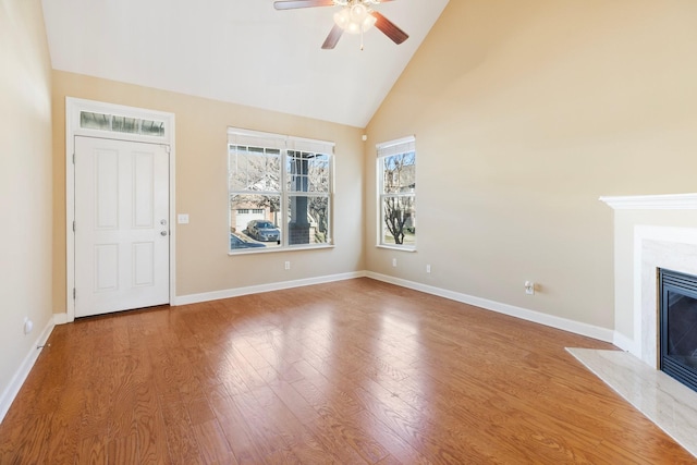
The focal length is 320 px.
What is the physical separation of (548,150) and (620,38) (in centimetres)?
103

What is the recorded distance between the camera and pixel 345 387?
2184mm

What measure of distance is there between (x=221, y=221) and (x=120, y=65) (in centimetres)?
208

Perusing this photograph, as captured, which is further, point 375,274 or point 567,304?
point 375,274

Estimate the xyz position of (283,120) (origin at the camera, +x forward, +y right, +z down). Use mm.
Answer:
(4914, -999, -1729)

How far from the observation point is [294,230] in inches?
205

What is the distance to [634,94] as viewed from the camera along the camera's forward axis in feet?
8.91

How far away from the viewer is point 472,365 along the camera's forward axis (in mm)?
2490

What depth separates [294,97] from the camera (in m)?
4.75

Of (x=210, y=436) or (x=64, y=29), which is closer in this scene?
(x=210, y=436)

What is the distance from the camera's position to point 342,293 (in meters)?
4.71

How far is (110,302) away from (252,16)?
3666 millimetres

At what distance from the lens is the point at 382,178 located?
18.4 ft

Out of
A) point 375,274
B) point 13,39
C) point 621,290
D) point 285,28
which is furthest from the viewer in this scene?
point 375,274

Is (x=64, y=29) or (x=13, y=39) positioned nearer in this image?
(x=13, y=39)

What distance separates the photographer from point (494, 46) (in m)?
3.70

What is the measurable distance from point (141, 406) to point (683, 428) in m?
3.09

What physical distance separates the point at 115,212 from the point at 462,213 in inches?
167

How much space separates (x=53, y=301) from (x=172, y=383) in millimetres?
2242

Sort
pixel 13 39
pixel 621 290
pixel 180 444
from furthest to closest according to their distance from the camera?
pixel 621 290, pixel 13 39, pixel 180 444

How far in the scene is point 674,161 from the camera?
99.0 inches

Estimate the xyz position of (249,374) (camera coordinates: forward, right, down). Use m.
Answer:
(2.37, -0.73, 1.05)

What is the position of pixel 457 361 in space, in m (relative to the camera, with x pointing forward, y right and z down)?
(2.57, 0.88, 1.03)
